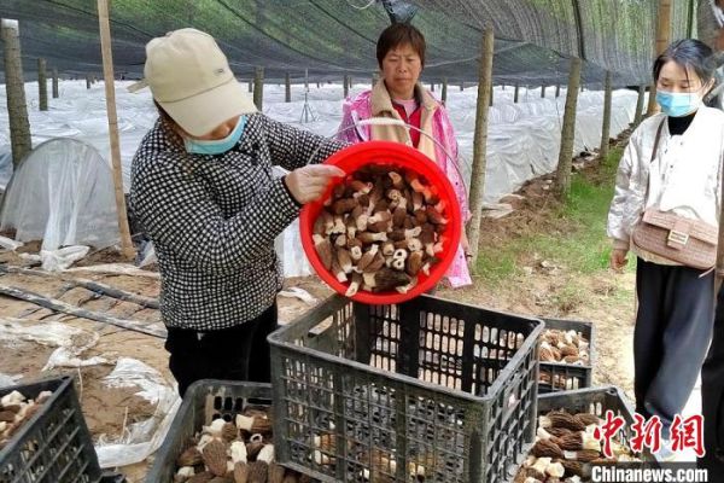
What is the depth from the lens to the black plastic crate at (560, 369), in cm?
282.8
